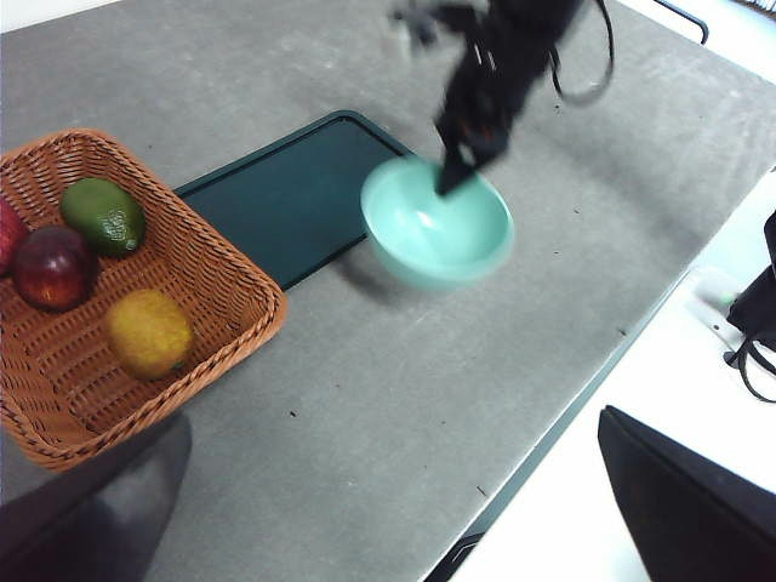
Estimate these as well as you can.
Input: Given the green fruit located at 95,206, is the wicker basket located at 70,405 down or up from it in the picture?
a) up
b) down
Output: b
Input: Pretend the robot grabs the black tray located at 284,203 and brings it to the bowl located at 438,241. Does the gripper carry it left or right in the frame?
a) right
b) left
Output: a
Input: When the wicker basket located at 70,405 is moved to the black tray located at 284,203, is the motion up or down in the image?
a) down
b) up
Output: b
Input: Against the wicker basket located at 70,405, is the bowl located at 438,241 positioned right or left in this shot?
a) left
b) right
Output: b
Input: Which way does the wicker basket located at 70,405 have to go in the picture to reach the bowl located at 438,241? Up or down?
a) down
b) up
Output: b
